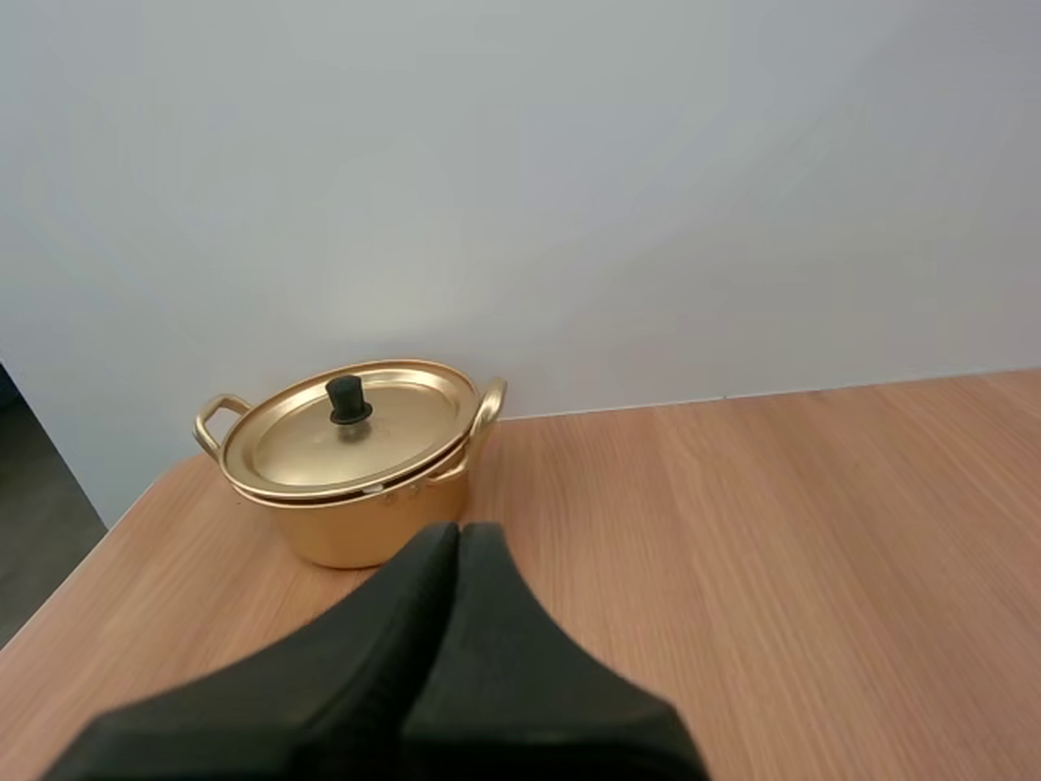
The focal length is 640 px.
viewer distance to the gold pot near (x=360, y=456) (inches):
14.7
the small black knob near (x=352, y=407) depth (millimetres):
403
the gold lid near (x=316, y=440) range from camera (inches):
15.7
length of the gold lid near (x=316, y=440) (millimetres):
164
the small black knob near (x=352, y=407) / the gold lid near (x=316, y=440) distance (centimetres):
3.0
